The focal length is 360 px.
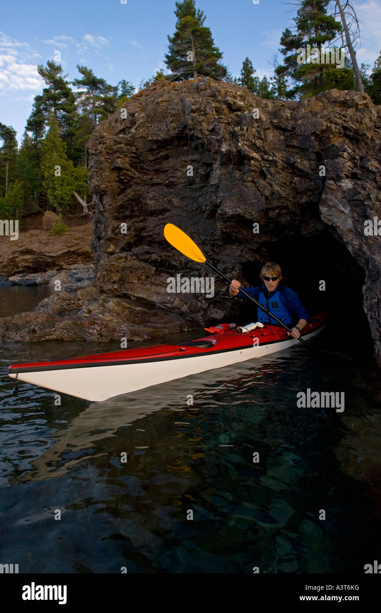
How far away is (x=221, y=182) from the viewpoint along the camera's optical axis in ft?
27.5

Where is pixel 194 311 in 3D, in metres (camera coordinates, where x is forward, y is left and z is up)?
(10.00, -0.10, -0.13)

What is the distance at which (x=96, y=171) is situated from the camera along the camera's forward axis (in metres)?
10.3

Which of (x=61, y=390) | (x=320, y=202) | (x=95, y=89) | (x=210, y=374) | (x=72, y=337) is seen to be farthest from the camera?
(x=95, y=89)

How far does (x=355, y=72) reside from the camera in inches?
603

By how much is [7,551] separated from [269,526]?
5.77ft

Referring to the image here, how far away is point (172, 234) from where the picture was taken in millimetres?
7094

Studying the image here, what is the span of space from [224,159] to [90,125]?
35315mm

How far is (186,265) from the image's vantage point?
10227mm

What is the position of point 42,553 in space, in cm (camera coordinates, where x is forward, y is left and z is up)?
(234, 95, -159)

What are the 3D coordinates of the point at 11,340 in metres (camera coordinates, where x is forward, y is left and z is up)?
(8.39, 4.14, -0.79)

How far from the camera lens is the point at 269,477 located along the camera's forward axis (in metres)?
3.16

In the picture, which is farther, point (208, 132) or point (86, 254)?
point (86, 254)

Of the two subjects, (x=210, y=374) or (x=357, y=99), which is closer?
(x=210, y=374)

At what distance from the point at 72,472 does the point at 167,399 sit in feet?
6.15

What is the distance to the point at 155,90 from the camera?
411 inches

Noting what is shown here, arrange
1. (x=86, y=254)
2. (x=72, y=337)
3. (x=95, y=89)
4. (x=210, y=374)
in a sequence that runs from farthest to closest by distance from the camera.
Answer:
(x=95, y=89) → (x=86, y=254) → (x=72, y=337) → (x=210, y=374)

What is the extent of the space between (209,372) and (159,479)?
300 cm

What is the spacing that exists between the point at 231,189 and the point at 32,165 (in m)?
42.3

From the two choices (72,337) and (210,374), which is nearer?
(210,374)

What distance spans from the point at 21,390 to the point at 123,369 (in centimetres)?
170

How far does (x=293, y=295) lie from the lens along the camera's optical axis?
23.7 ft

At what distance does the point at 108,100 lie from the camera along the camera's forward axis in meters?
38.2
